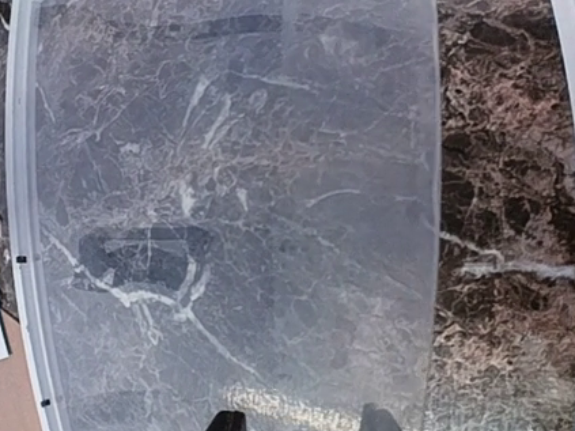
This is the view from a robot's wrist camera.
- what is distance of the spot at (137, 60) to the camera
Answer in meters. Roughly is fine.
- about 0.21 m
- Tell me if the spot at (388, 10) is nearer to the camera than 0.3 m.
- yes
